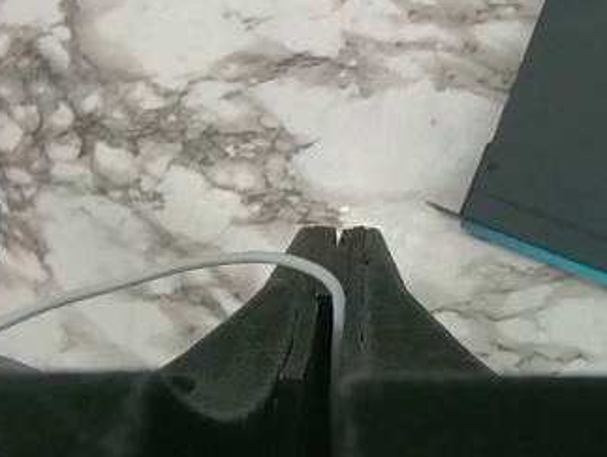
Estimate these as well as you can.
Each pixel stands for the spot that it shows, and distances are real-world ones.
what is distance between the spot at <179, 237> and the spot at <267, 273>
around 6.5 cm
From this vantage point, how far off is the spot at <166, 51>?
around 49.9 cm
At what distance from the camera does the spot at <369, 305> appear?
around 10.0 cm
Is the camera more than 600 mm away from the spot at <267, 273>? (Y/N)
N
